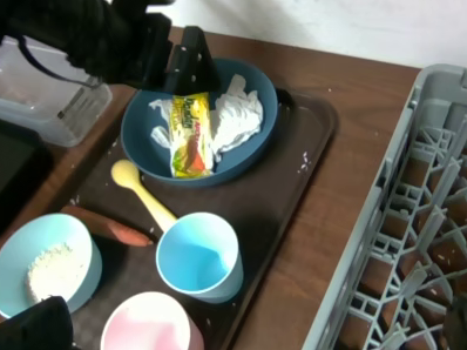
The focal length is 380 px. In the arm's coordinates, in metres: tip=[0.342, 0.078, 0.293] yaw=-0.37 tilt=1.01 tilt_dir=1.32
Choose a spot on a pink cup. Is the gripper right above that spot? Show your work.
Pink cup: at (151, 338)
Spot straight below the gripper: below the image
Gap right in the image ≈ -0.126 m
Gap up in the image ≈ 0.042 m
Image right, in the arm's axes = (cos(yaw), sin(yaw)) = (cos(-0.37), sin(-0.37)) = (0.932, -0.362)
Image up, in the arm's axes = (-sin(yaw), cos(yaw)) = (0.362, 0.932)
Move = gap right × image right + gap up × image up = -0.126 × (0.932, -0.362) + 0.042 × (0.362, 0.932) = (-0.102, 0.085) m
New position = tip + move = (0.342, 0.078) + (-0.102, 0.085) = (0.240, 0.163) m
Length of the move = √((-0.102)² + 0.085²) = 0.133 m
Lined up (within 0.02 m)? 0.133 ≥ 0.02, so no
